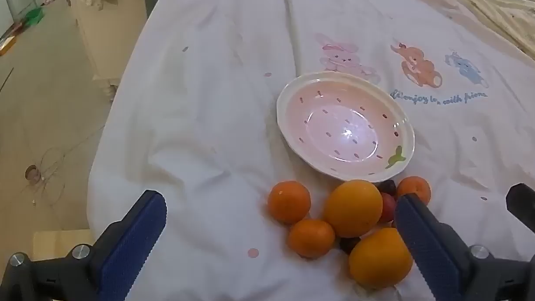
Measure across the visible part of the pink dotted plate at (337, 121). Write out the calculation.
Real span ≈ 19.7 cm
Edge pixels: (283, 88), (406, 165)
Apparent span = √((406 − 283)² + (165 − 88)²) = 145 px
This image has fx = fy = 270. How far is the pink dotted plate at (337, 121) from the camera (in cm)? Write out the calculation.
Depth = focal length × real span / apparent span = 270 × 19.7 / 145 = 36.7 cm
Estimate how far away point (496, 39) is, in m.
0.649
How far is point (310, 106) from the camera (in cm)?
39.1
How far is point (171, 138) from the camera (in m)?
0.289
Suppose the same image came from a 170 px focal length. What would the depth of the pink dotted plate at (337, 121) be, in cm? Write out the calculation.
Depth = focal length × real span / apparent span = 170 × 19.7 / 145 = 23.1 cm
